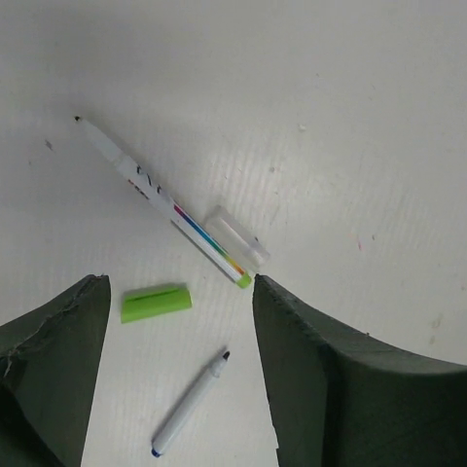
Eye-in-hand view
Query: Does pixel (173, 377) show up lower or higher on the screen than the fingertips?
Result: lower
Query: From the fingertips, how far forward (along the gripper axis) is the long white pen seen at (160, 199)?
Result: 0.065 m
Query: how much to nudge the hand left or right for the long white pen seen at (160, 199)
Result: left: 0.011 m
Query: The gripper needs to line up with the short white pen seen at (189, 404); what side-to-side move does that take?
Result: right: 0.006 m
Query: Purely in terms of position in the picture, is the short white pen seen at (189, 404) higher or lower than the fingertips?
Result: lower
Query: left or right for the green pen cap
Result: left
